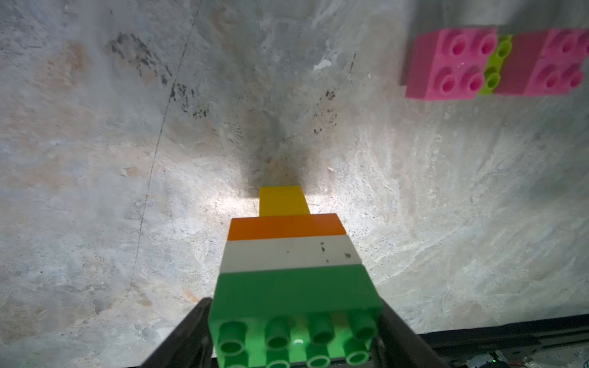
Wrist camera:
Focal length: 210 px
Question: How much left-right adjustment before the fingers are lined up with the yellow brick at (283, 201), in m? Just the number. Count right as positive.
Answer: -0.005

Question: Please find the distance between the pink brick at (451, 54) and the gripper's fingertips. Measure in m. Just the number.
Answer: 0.141

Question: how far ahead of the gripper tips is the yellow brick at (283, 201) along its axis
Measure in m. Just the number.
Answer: 0.057

